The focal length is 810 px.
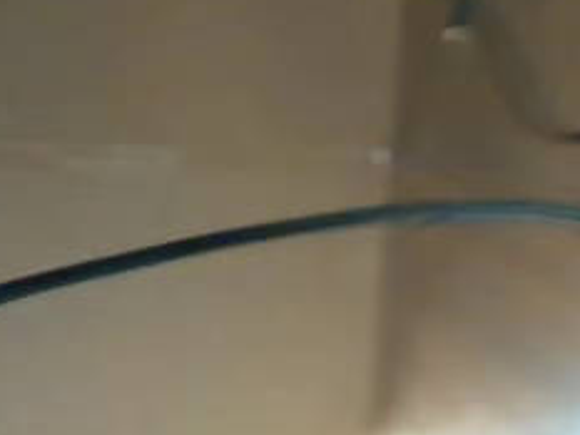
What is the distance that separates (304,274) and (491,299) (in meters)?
0.29

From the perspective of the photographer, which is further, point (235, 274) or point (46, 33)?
point (235, 274)

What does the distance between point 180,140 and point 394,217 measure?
270 mm

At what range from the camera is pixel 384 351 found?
104.1cm

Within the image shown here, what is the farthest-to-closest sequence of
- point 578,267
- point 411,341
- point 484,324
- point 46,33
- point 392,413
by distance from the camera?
1. point 392,413
2. point 411,341
3. point 46,33
4. point 484,324
5. point 578,267

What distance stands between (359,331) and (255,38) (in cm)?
38.5

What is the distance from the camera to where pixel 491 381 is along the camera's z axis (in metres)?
0.78

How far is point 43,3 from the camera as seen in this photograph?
0.89 metres

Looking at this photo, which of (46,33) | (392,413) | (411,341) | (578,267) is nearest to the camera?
(578,267)

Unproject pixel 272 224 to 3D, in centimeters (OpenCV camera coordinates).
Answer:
(-1.6, 0.9, 98.4)

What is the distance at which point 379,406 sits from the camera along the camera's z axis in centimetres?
105.4

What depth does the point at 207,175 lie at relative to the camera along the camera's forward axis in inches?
37.70

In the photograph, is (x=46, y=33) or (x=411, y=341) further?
(x=411, y=341)

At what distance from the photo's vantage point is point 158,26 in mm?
916

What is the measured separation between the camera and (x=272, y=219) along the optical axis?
98.4 centimetres

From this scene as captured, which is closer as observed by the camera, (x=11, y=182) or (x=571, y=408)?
(x=571, y=408)

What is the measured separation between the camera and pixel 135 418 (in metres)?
0.98

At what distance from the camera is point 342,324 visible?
3.366 ft

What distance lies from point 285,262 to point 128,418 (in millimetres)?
255

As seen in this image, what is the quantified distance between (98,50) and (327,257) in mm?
354

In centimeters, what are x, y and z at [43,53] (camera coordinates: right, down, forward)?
(-25.3, -17.3, 89.6)

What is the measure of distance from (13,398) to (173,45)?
42.9 cm

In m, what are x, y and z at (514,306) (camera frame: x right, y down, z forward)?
(0.211, 0.084, 0.736)
